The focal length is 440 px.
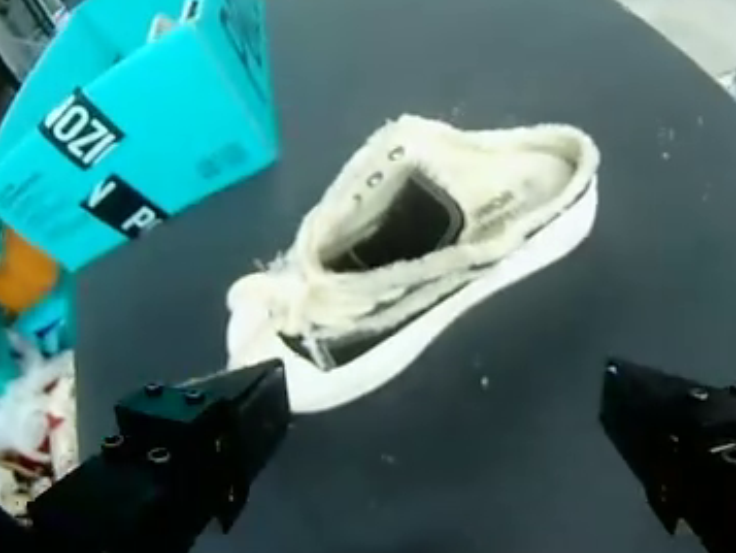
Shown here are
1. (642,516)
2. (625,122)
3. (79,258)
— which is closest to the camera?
(642,516)

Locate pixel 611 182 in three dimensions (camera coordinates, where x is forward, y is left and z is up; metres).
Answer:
(0.274, -0.175, 0.065)

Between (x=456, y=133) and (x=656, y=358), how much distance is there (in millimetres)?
184

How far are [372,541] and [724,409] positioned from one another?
0.738ft

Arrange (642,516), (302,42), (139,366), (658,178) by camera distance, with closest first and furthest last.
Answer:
(642,516) < (658,178) < (139,366) < (302,42)

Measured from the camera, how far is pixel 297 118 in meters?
0.40

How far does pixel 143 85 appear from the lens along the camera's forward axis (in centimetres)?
27.2

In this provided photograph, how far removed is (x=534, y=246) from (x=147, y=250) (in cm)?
34.5

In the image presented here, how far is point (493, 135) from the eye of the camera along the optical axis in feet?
0.86

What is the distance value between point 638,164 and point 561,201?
0.11 meters

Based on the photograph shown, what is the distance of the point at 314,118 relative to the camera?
393 mm

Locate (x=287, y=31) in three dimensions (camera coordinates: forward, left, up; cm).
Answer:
(49.1, 11.5, 30.6)

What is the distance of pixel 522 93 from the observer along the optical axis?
33.3 cm

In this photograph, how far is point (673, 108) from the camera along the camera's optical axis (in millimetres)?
282

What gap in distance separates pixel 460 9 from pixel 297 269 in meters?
0.38

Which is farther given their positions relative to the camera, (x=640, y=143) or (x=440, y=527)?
(x=640, y=143)

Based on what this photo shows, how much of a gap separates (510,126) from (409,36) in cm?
18.1

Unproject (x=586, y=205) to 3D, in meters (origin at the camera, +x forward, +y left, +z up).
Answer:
(0.245, -0.136, 0.042)

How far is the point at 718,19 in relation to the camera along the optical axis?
1172mm

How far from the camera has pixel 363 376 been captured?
0.25 m

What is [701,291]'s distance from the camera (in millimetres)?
221

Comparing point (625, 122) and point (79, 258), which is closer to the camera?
point (625, 122)

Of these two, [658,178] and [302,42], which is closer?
[658,178]
